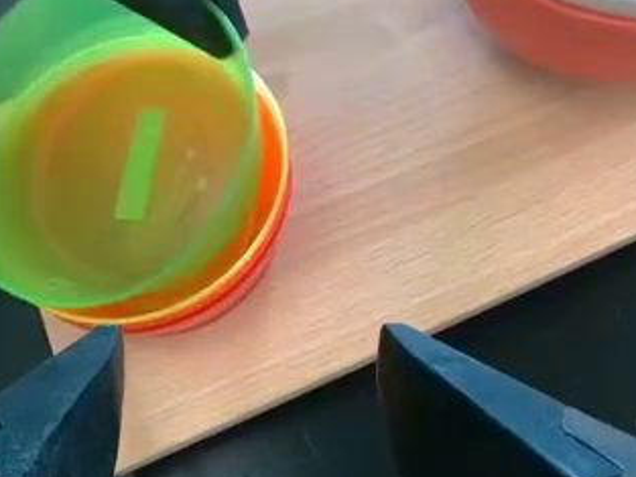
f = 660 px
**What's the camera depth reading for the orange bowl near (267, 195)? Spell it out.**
Twenty-four centimetres.

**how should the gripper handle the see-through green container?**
Hold it lightly by the rim and keep it level so the thin wall doesn't flex or slip.

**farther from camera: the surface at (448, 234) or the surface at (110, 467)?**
The surface at (448, 234).

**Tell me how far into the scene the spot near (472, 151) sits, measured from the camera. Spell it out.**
Thirty centimetres.

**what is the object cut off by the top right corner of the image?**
It's a round red-orange bowl, only partly in view.

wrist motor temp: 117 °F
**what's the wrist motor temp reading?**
117 °F

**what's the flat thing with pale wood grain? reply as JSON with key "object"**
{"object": "wooden board"}

